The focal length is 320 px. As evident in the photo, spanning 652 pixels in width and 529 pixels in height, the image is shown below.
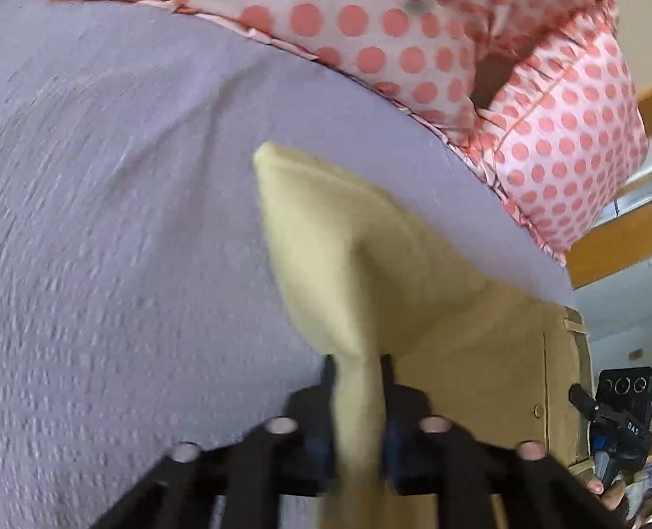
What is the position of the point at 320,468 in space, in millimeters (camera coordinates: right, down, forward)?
(-3, 50, 68)

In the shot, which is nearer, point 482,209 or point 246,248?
point 246,248

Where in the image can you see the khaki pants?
[360,259]

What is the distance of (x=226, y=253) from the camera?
12.1 cm

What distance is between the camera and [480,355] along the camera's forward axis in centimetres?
17.7

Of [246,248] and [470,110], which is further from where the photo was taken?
[470,110]

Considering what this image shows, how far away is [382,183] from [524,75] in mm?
370

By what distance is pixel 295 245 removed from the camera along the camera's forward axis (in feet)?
0.416

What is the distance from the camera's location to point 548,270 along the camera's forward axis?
0.484 meters

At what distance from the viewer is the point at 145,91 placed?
0.122 meters

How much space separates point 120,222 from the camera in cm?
9.7

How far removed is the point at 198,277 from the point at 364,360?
0.215 ft

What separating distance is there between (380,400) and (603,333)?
297.7 centimetres

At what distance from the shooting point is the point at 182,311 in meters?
0.100

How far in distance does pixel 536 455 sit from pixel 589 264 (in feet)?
6.357

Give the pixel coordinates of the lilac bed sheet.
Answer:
[100, 259]

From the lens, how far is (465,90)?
29.8 centimetres

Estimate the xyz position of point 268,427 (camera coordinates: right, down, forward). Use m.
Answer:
(-0.016, 0.043, 0.075)

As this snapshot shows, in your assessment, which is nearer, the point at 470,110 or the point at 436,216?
the point at 436,216
